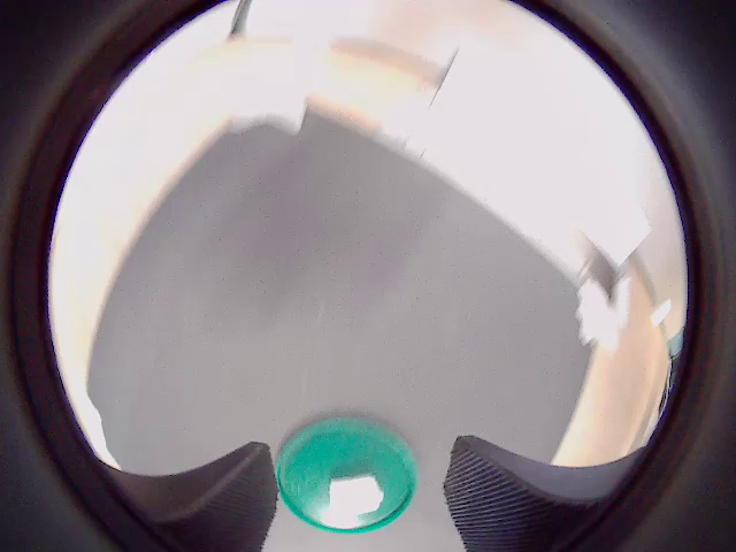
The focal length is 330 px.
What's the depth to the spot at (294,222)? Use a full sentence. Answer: The spot at (294,222) is at a depth of 213 millimeters.
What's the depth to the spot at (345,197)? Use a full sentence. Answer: The spot at (345,197) is at a depth of 225 millimeters.
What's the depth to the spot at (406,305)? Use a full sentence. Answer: The spot at (406,305) is at a depth of 210 millimeters.
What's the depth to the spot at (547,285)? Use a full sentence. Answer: The spot at (547,285) is at a depth of 238 millimeters.
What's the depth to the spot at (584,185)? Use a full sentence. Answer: The spot at (584,185) is at a depth of 254 millimeters.
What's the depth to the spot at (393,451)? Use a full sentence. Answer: The spot at (393,451) is at a depth of 174 millimeters.
